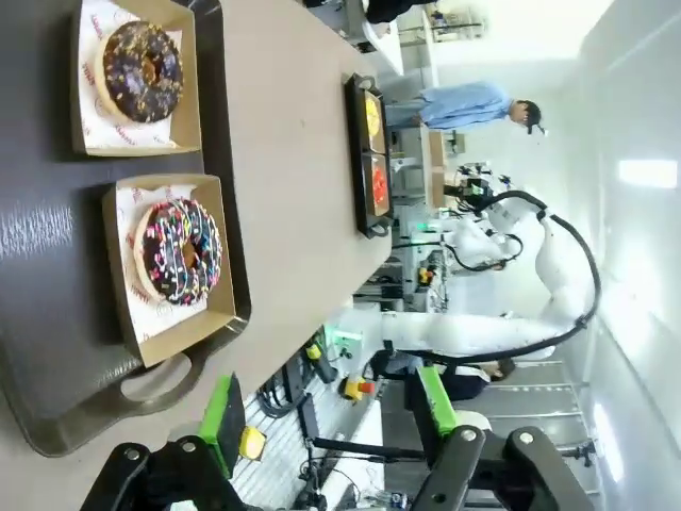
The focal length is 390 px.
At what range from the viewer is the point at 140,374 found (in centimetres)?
29.4

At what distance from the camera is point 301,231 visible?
0.610 meters

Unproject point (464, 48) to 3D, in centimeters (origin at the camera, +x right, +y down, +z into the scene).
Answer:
(153.2, -261.8, 408.9)

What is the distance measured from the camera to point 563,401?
3727mm

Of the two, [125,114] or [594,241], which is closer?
[125,114]

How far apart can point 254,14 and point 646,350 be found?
355.9 centimetres

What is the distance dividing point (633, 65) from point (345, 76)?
328.4cm

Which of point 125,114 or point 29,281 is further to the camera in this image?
point 125,114

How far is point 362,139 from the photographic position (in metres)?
0.826

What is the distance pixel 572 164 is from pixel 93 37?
5066mm

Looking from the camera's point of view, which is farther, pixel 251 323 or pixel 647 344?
pixel 647 344

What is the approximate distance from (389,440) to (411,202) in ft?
7.790

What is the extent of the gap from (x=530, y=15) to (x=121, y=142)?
16.471 ft

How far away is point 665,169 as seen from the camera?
2171 millimetres

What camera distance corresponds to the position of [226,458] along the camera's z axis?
0.102m

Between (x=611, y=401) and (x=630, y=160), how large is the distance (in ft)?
7.706

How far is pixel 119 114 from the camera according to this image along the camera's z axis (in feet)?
0.810

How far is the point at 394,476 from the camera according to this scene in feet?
9.866

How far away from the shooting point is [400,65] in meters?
1.567

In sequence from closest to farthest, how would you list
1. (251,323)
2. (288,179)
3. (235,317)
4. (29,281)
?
(29,281) → (235,317) → (251,323) → (288,179)

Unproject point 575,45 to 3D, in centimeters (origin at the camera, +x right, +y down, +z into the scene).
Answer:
(278.7, -255.7, 345.4)

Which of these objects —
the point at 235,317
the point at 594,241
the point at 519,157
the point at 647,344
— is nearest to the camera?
the point at 235,317

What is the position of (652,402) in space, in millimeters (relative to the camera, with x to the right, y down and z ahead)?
(2548, 1158, 2235)
